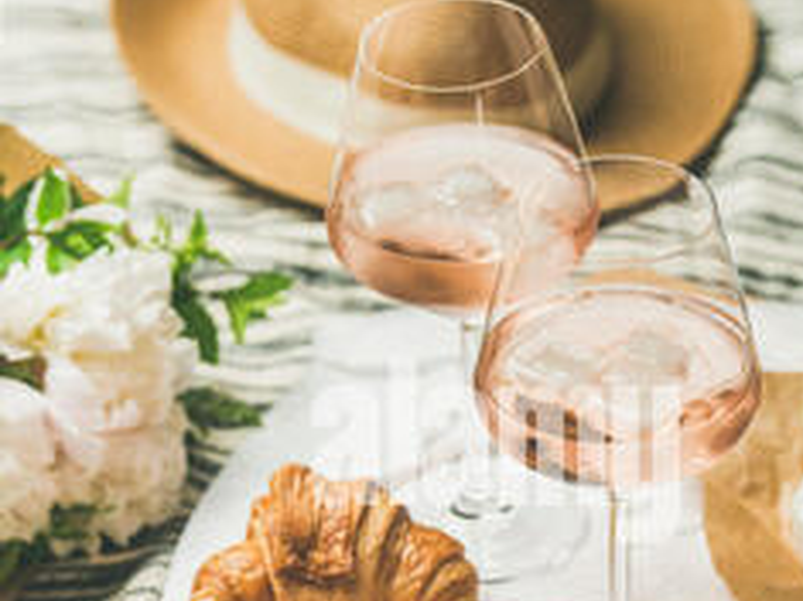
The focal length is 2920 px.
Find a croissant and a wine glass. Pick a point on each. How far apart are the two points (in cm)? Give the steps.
Croissant: pixel (333, 571), depth ~ 100.8 cm
Wine glass: pixel (459, 210), depth ~ 103.3 cm
Offset across the image ~ 13.4 cm
Depth offset = 103.3 - 100.8 = 2.5 cm
Total distance = sqrt(offset across the image**2 + depth offset**2) = sqrt(13.4**2 + 2.5**2) = 13.6 cm
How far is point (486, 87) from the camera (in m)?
1.02
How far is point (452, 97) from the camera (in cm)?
102.4
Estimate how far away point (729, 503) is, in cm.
107.2
